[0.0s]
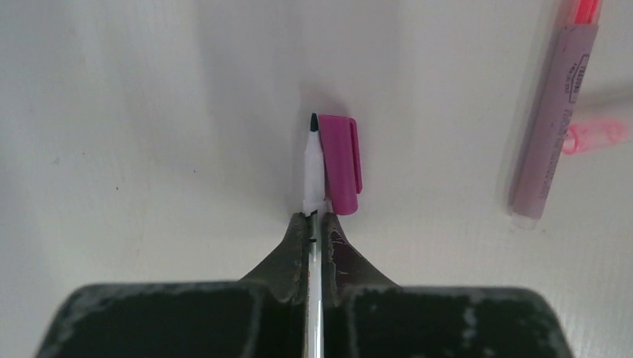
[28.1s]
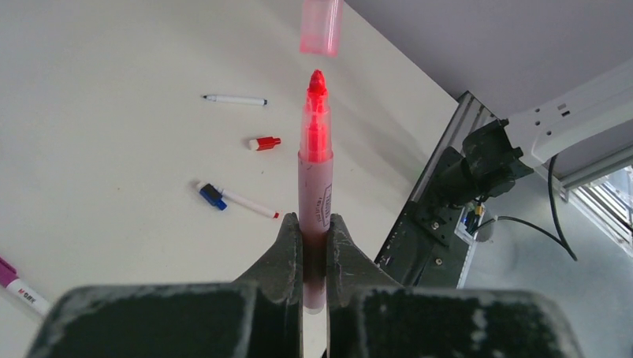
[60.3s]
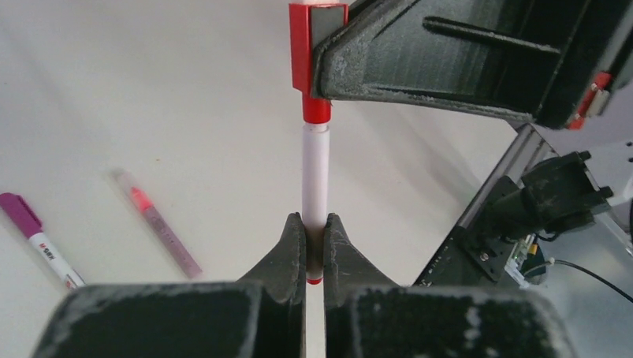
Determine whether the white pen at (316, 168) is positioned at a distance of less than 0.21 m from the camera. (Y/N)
Y
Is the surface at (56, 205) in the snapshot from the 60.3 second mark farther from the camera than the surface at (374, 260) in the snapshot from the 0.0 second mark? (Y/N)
Y
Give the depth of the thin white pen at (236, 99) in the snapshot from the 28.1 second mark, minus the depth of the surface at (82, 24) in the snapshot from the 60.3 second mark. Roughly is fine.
0.10 m
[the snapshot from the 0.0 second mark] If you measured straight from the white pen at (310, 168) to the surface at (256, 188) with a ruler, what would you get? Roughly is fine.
0.03 m
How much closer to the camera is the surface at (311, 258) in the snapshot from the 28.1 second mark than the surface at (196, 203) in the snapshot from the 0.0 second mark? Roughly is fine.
0.05 m
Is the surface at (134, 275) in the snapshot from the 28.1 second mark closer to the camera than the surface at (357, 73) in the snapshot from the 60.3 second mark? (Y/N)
N
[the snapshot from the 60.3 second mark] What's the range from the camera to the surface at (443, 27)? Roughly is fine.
0.10 m
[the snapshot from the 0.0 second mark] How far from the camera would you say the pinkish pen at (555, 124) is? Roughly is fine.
0.13 m
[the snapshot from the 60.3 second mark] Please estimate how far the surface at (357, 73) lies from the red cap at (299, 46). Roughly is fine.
0.02 m
